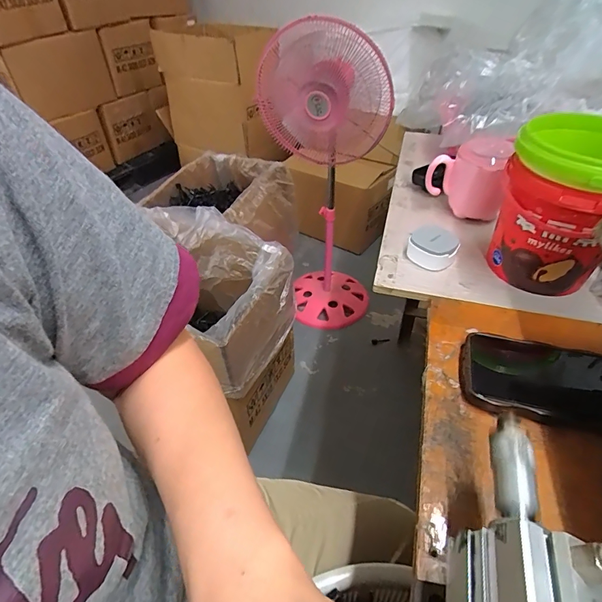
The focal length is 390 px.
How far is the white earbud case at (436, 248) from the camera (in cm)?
48.1
